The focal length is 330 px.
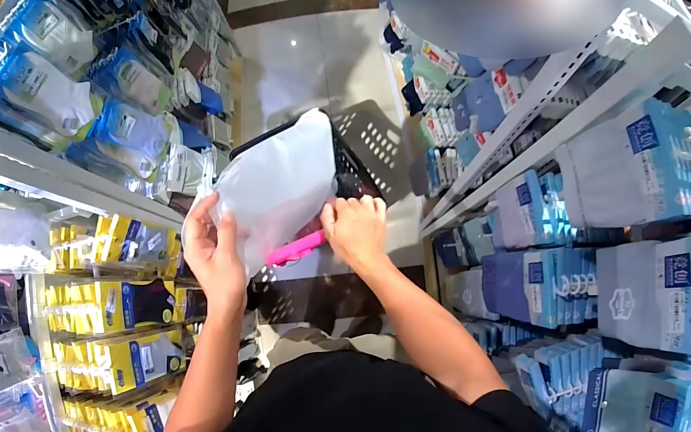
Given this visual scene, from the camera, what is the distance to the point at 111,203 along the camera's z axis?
0.55m

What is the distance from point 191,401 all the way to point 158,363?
328 mm

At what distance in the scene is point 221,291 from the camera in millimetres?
344

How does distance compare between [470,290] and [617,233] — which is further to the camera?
[470,290]

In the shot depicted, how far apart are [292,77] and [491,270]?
5.920 ft

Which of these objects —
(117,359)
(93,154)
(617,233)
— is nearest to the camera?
(117,359)

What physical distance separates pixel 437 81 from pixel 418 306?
0.83 m

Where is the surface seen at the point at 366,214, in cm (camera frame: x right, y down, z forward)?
(3.4, -0.2, 53.2)

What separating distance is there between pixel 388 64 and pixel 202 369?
190.6cm

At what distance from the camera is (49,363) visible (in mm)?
418

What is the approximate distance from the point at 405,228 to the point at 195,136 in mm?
1061

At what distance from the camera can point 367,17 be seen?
1.93m

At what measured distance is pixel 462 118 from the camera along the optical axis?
0.94 m

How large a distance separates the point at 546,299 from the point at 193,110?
43.73 inches

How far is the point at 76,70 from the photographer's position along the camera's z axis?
0.47 meters

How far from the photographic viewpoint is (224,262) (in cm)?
34.3

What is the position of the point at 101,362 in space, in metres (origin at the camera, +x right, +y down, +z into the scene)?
(-0.453, 0.257, 0.427)

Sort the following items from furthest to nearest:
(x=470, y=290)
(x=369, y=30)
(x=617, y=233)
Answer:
(x=369, y=30) → (x=470, y=290) → (x=617, y=233)

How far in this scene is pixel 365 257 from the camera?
1.613 ft

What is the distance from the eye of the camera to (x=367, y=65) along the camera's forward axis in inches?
75.00

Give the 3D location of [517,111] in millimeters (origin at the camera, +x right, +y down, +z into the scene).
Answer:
(320, -203, 522)

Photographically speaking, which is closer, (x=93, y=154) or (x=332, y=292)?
(x=93, y=154)

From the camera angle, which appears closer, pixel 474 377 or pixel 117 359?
pixel 474 377
